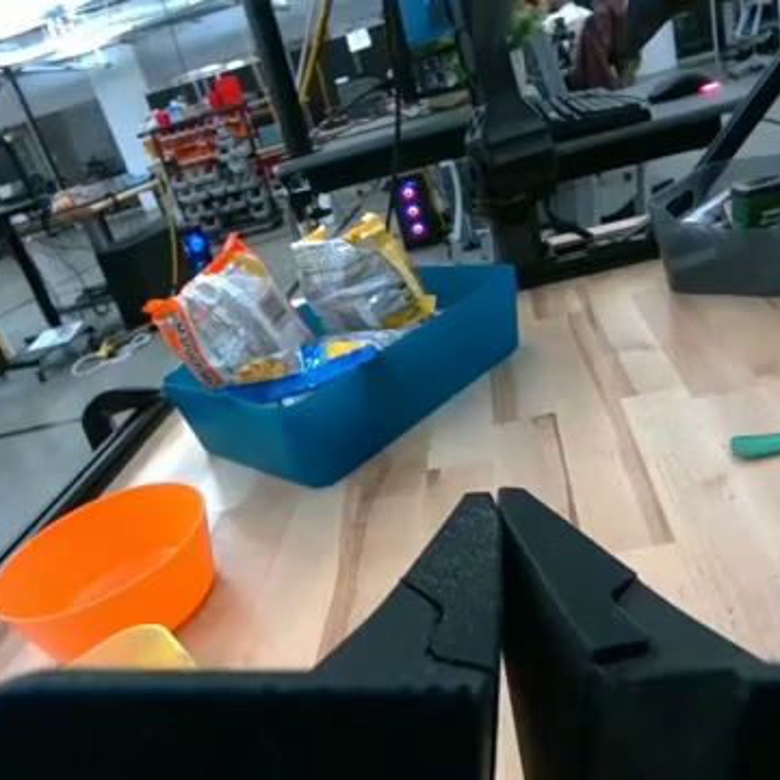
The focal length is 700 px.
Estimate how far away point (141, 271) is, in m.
4.096
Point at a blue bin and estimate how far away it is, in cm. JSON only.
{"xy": [306, 440], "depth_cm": 45.9}
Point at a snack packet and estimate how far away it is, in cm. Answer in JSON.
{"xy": [365, 293], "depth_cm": 58.7}
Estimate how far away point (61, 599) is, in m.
0.410
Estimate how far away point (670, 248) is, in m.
0.592
